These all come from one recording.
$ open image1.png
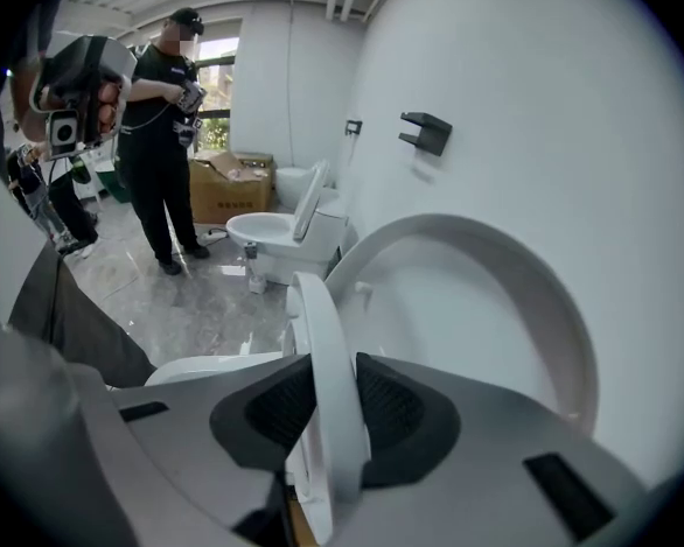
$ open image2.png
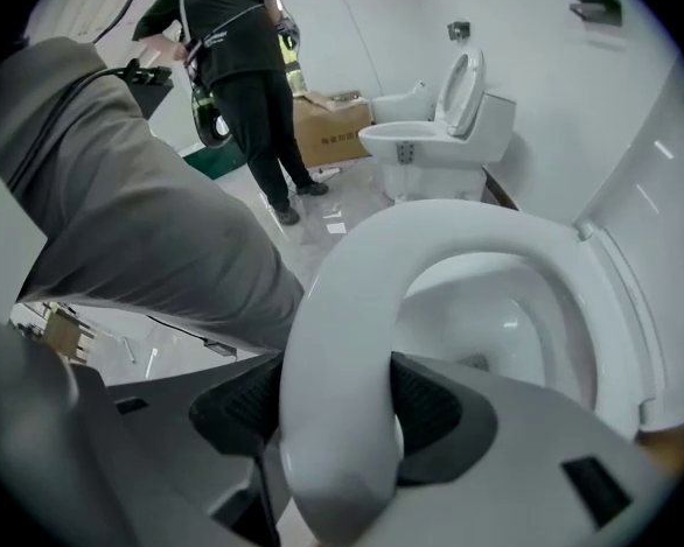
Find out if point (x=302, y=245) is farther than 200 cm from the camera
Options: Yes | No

No

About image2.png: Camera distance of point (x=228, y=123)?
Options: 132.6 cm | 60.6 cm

60.6 cm

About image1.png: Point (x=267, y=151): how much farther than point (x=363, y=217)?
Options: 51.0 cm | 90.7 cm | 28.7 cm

90.7 cm

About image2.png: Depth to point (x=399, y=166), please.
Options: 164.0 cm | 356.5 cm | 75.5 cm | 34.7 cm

75.5 cm

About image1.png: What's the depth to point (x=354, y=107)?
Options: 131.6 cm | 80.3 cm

131.6 cm

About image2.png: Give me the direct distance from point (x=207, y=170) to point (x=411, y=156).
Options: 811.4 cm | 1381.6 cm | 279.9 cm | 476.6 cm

279.9 cm

